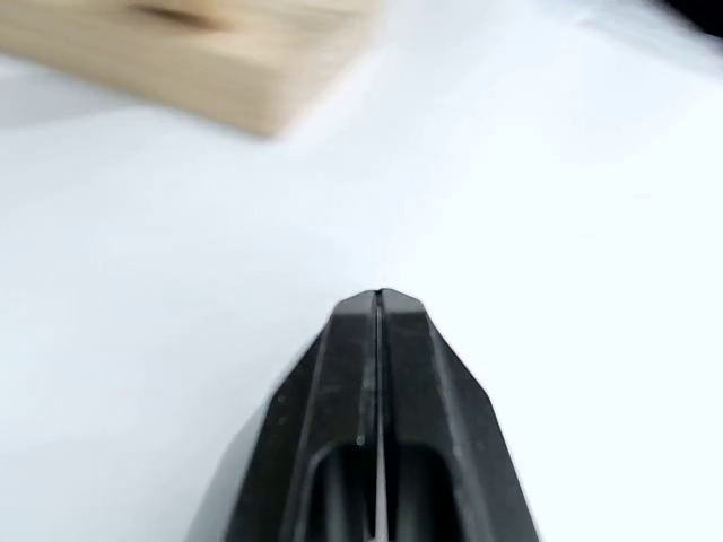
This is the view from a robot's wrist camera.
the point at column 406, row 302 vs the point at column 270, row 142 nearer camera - The point at column 406, row 302.
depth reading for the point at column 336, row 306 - 8 cm.
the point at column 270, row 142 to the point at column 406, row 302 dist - 10 cm.
